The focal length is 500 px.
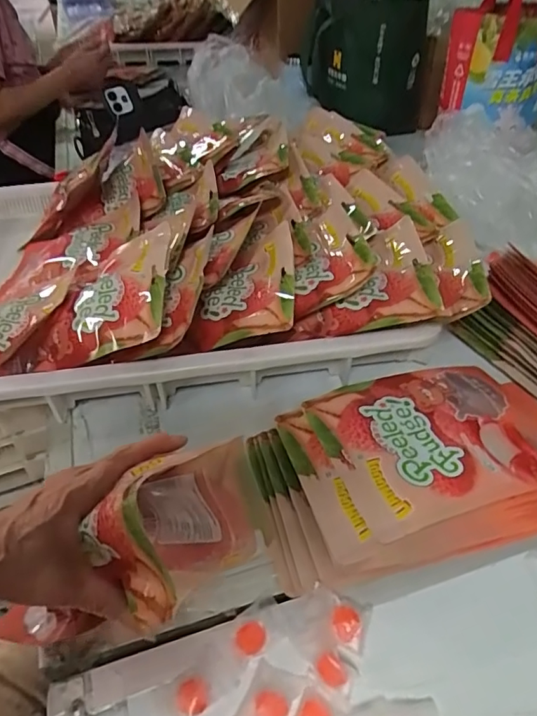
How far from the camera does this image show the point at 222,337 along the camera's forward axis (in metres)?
0.49

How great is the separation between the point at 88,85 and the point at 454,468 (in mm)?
1423

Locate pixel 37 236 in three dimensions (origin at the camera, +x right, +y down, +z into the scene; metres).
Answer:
(-0.344, -0.181, 0.734)

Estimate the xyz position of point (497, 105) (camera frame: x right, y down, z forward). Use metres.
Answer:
(0.389, -0.431, 0.841)

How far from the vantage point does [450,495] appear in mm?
411

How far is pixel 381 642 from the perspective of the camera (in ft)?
1.22

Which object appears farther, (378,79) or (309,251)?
(378,79)

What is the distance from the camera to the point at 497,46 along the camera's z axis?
800 mm

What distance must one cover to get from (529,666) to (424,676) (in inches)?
2.95

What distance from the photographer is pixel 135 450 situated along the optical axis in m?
0.31

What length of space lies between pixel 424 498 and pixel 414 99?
950 mm

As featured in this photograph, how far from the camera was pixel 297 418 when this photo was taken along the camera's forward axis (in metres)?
0.49

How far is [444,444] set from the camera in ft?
1.47

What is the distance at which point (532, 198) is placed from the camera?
701 mm

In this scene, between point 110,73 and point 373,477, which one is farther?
point 110,73

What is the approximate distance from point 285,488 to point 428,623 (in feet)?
0.49

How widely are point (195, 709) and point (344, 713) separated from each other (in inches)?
3.88

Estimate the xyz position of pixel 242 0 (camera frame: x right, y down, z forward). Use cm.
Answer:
(-6.7, -90.4, 122.6)

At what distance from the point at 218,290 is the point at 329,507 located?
0.24 metres

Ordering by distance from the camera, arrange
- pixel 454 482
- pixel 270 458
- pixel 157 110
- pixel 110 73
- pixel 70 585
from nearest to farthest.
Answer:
pixel 70 585, pixel 454 482, pixel 270 458, pixel 157 110, pixel 110 73

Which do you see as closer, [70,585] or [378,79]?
[70,585]

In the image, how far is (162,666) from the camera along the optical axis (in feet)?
1.20

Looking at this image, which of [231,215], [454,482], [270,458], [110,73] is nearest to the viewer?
[454,482]
